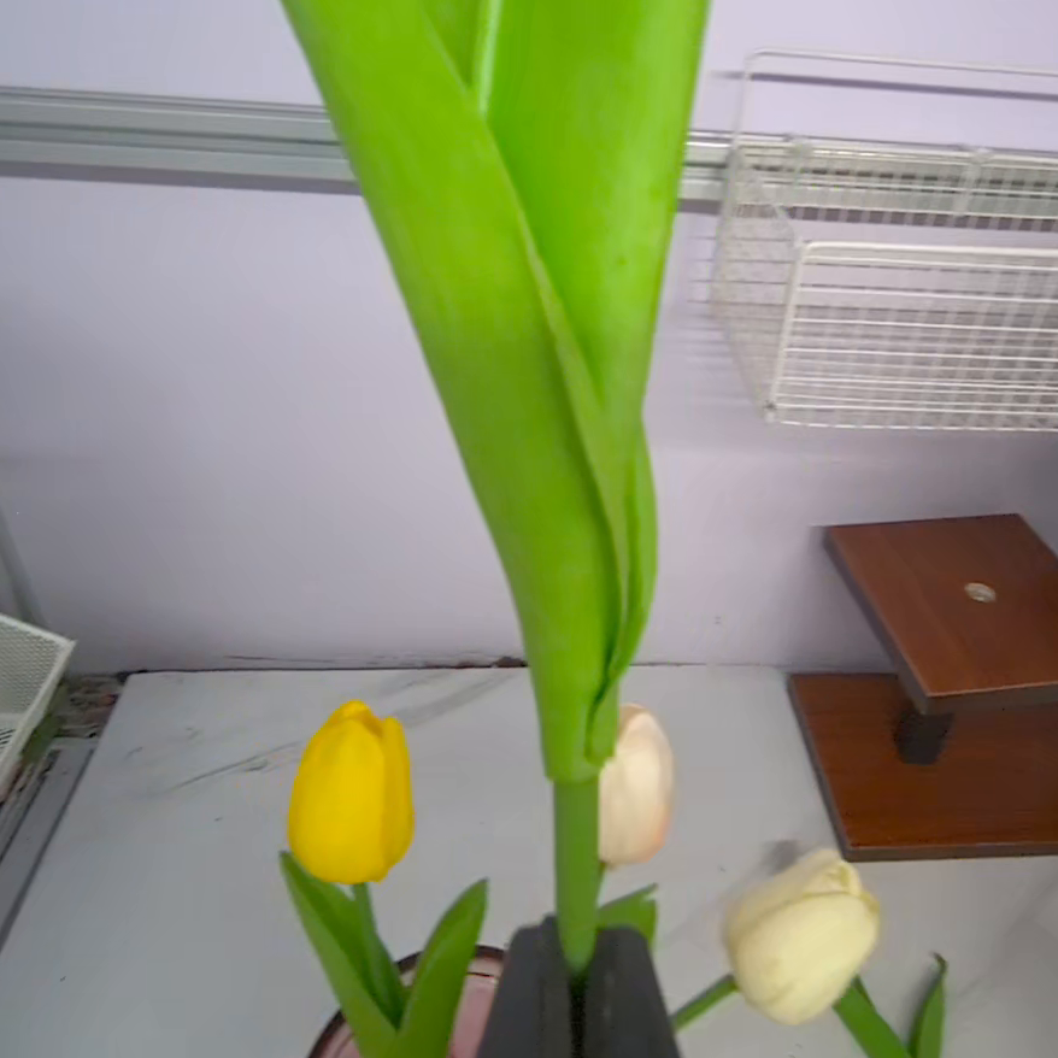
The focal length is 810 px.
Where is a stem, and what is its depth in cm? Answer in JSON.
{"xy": [574, 793], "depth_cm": 8.3}
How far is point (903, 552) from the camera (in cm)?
55.8
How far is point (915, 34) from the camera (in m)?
0.442
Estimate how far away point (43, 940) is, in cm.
48.7
